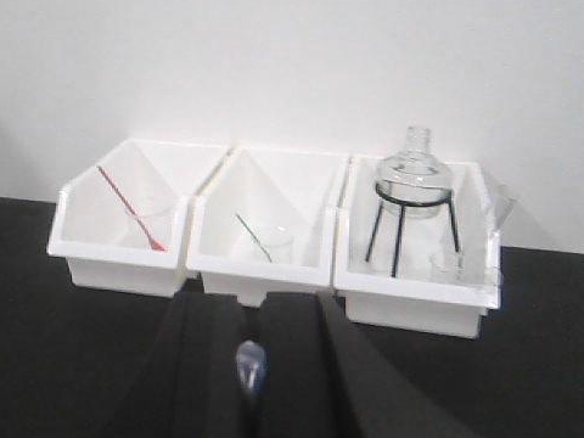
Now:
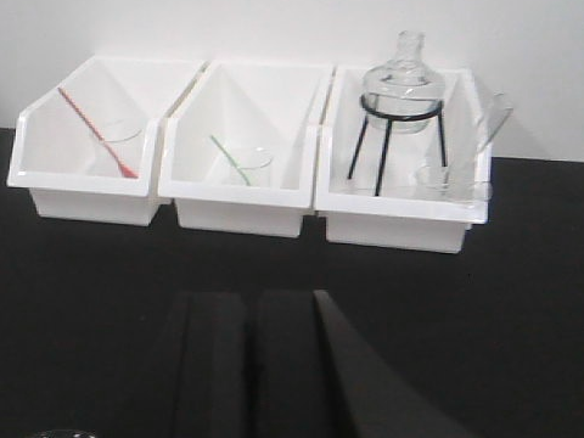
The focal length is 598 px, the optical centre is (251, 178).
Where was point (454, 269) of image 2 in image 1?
[471, 354]
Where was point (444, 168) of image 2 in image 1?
[457, 253]
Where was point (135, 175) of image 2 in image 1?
[165, 249]
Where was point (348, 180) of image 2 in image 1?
[366, 261]
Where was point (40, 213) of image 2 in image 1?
[75, 282]
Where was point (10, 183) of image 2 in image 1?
[50, 251]
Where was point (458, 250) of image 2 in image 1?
[474, 335]
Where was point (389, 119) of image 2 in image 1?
[402, 205]
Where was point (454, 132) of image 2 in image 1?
[464, 219]
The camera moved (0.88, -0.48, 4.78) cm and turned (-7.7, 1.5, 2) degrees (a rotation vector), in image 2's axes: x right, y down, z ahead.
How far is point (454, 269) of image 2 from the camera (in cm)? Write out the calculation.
In image 1: (471, 354)
Lens distortion: small
Corrected for the turn = (471, 354) rotated by (7.7, -1.5, -2) degrees = (452, 261)
Parallax in y = 261 - 269 = -8 px, too small to triangulate
Depth by eye ≈ 56.7 cm
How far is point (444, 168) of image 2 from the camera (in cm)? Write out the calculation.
In image 1: (457, 253)
Lens distortion: small
Corrected for the turn = (457, 253) rotated by (7.7, -1.5, -2) degrees = (439, 165)
Parallax in x = 439 - 444 = -5 px, too small to triangulate
Depth by eye ≈ 61.3 cm
